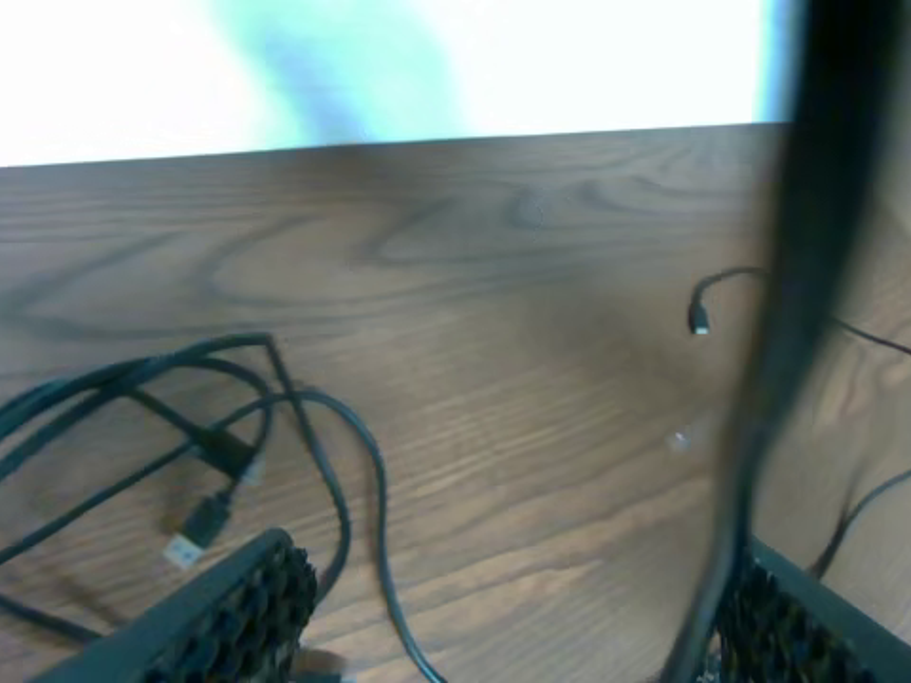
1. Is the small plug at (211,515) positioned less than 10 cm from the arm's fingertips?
nope
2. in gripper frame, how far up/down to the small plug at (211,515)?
down by 13.5 cm
